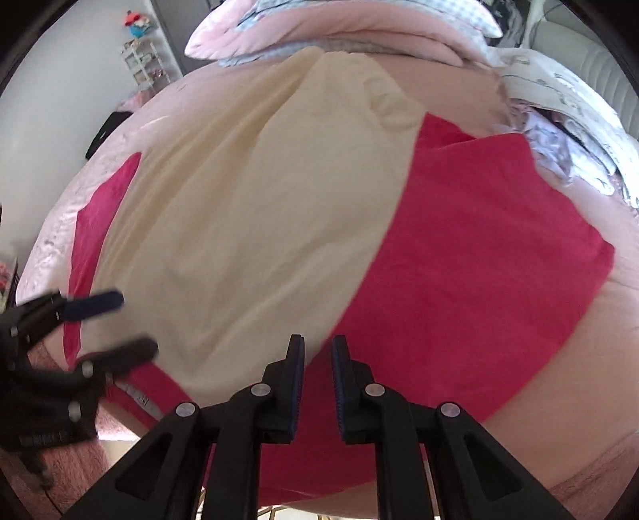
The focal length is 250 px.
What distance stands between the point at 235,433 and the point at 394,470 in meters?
0.042

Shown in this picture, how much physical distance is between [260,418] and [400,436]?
4.2 centimetres

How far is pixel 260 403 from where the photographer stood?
0.068 m

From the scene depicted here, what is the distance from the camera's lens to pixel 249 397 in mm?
70

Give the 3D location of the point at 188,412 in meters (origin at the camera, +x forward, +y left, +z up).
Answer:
(0.062, 0.041, -0.043)

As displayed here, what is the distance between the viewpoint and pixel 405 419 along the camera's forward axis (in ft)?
0.198

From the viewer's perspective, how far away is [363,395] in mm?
73

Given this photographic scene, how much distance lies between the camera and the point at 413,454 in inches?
1.82

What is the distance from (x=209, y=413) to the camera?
66 millimetres

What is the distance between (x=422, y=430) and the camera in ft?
0.203

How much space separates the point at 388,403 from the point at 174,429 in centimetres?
6.6

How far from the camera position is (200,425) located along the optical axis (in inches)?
2.36

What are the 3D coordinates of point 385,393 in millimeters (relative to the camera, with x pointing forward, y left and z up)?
(74, -23, -39)

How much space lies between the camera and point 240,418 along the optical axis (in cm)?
6.1

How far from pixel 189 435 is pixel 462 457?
0.075 meters

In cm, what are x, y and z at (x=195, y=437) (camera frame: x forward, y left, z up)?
(5.4, 3.6, -4.7)
